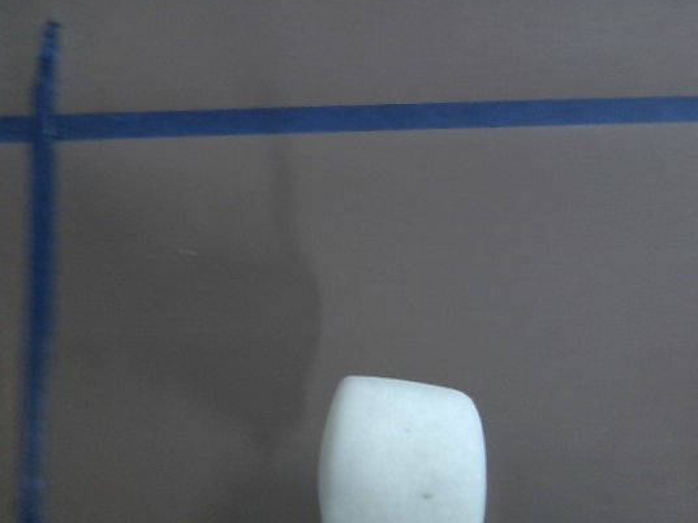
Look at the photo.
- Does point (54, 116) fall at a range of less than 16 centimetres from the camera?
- No
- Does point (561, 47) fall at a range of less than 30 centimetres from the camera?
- Yes
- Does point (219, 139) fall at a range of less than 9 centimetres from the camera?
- No
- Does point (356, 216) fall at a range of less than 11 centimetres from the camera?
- No
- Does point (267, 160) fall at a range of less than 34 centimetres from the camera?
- Yes
